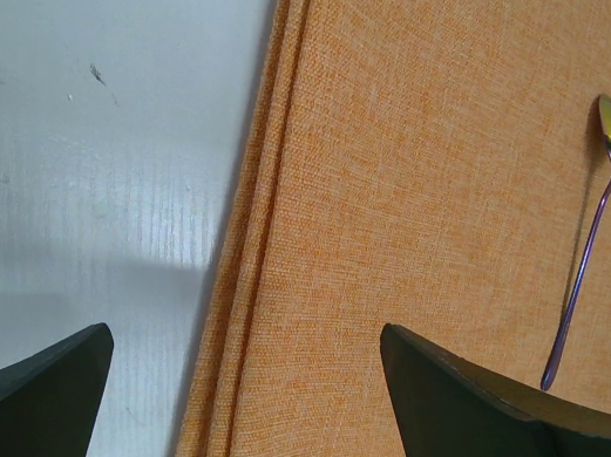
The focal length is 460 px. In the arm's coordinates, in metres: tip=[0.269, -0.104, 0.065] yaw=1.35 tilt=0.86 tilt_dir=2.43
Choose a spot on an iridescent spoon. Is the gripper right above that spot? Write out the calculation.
Iridescent spoon: at (604, 107)
Where the gripper would land: (185, 305)
Error right in the image ~ 0.289 m
Error up in the image ~ 0.108 m
Image right, in the arm's axes = (cos(yaw), sin(yaw)) = (cos(1.35), sin(1.35)) = (0.219, 0.976)
Image up, in the arm's axes = (-sin(yaw), cos(yaw)) = (-0.976, 0.219)
Move = error right * image right + error up * image up = 0.289 * (0.219, 0.976) + 0.108 * (-0.976, 0.219) = (-0.042, 0.306) m
Target = tip + move = (0.269, -0.104) + (-0.042, 0.306) = (0.227, 0.202) m
Distance to move = sqrt((-0.042)**2 + 0.306**2) = 0.309 m
Lined up (within 0.02 m)? 0.309 >= 0.02, so no
